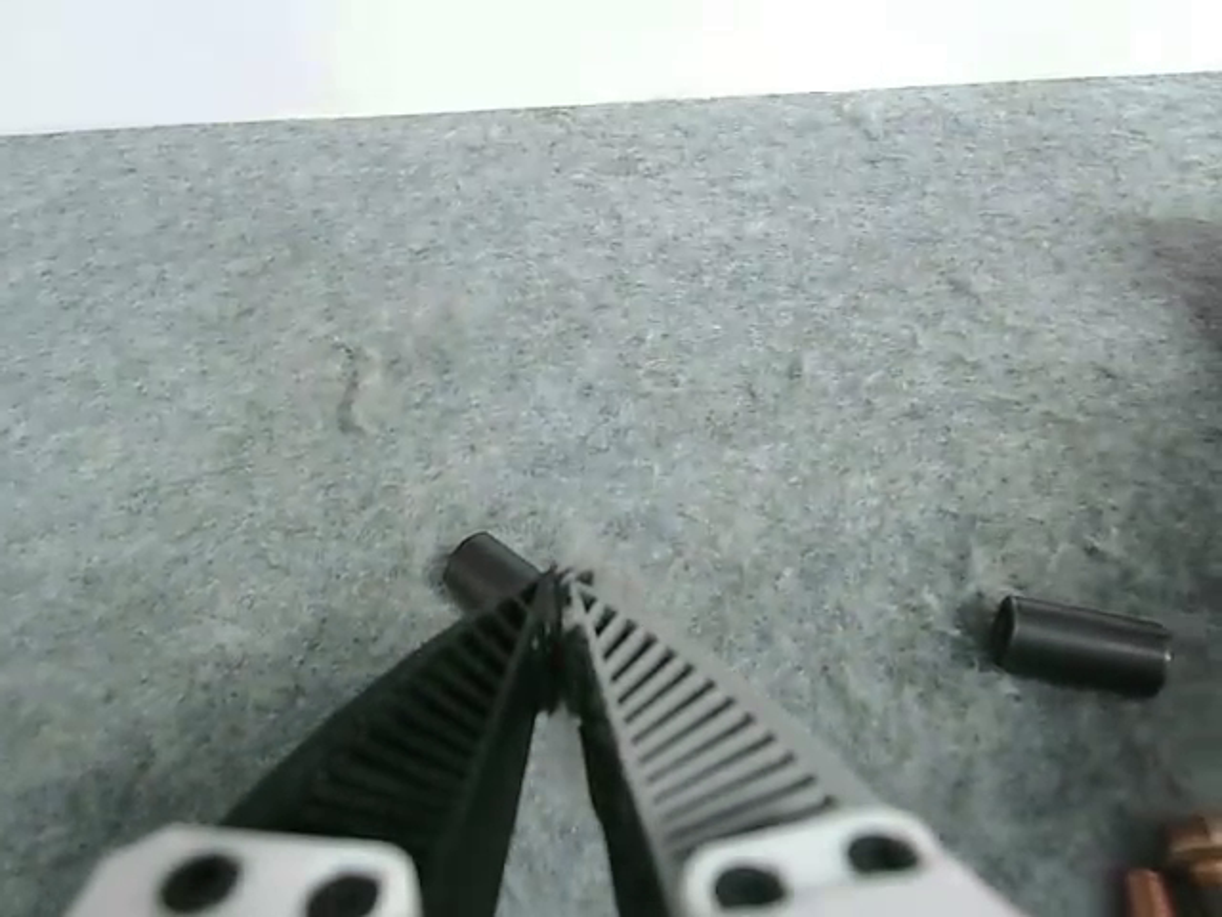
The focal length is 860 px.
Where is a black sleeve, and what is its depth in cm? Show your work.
Location: (487, 568)
Endpoints: (456, 604), (510, 550)
Size in the image = √((510 − 456)² + (604 − 550)²) = 76 px
Actual size ≈ 1.9 cm
Distance from the camera = focal length × actual size / size in the image = 860 × 1.9 / 76 = 21.5 cm
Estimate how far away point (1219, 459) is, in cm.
24.5
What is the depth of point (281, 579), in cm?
23.2
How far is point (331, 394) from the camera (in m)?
0.281
